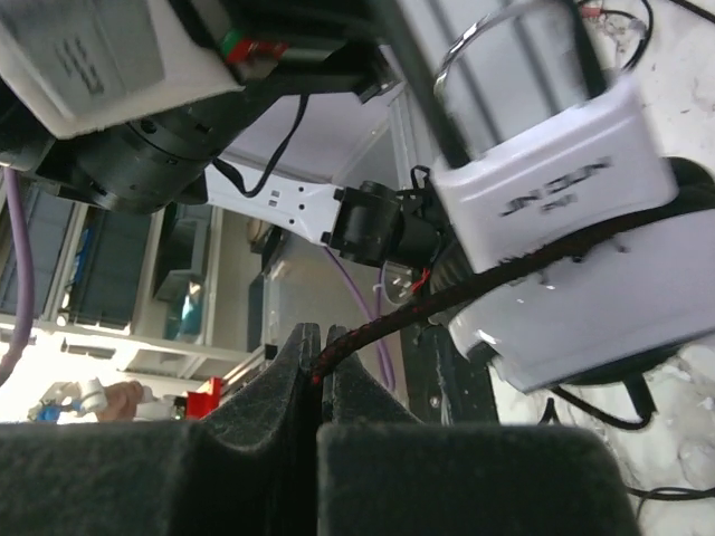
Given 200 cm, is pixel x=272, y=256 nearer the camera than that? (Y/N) Y
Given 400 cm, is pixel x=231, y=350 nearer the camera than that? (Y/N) Y
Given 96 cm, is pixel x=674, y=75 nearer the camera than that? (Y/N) Y
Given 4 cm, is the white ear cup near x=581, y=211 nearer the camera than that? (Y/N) N
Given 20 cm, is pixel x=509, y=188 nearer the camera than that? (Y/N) Y
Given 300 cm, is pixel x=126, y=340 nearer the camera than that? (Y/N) Y
